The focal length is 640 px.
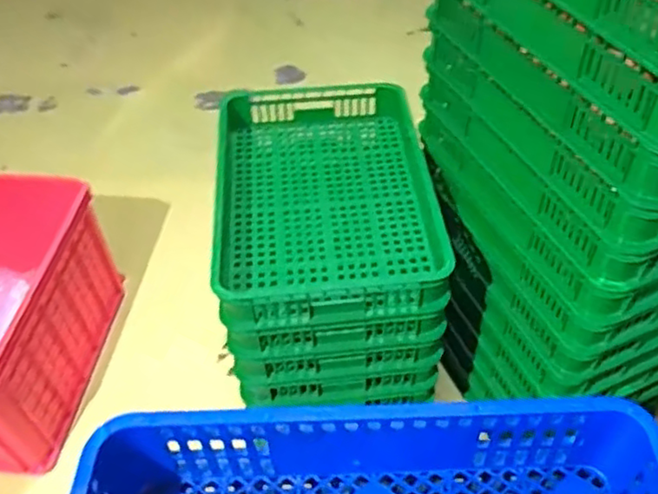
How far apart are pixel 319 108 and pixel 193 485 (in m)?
0.965

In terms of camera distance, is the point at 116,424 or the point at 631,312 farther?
the point at 631,312

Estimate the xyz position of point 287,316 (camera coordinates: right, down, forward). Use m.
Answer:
(-0.071, 0.121, 1.121)

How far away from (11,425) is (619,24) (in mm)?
1379

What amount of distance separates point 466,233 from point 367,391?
0.382 m

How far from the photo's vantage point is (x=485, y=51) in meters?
1.058

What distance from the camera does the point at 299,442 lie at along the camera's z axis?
783 millimetres

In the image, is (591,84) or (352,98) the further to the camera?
(352,98)

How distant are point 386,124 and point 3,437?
43.03 inches

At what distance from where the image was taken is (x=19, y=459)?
1.499 m

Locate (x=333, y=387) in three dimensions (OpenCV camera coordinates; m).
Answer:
(0.010, 0.284, 1.290)

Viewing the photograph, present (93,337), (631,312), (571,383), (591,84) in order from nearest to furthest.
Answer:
(591,84), (631,312), (571,383), (93,337)

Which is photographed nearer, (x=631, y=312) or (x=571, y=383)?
(x=631, y=312)

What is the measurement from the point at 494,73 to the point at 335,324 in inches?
19.91

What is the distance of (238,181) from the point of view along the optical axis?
4.524 ft

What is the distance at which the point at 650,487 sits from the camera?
2.172 ft

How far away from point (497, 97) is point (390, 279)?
37.0 centimetres

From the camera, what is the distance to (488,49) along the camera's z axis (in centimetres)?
104.9

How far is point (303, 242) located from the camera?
4.157ft

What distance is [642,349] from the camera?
46.21 inches

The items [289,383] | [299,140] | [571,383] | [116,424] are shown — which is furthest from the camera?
[299,140]

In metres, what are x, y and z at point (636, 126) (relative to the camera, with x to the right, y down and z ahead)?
(0.384, -0.151, 0.785)

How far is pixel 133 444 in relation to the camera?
717mm
